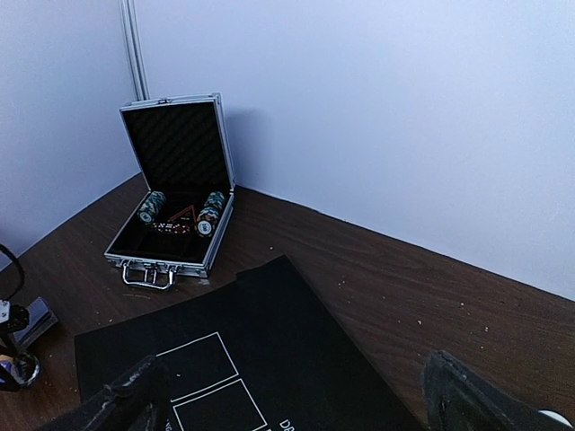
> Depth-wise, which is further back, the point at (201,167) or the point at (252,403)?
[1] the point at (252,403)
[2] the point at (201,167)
2
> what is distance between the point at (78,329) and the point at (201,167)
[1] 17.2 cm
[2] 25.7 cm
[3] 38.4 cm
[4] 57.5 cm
3
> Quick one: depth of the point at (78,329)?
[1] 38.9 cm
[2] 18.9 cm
1
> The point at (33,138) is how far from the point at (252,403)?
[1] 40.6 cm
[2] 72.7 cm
2
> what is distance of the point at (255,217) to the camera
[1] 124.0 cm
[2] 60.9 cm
2
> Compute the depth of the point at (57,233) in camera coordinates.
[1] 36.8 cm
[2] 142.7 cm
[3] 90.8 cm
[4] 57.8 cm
4
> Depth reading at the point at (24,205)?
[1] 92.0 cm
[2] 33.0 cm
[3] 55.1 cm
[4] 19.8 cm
3
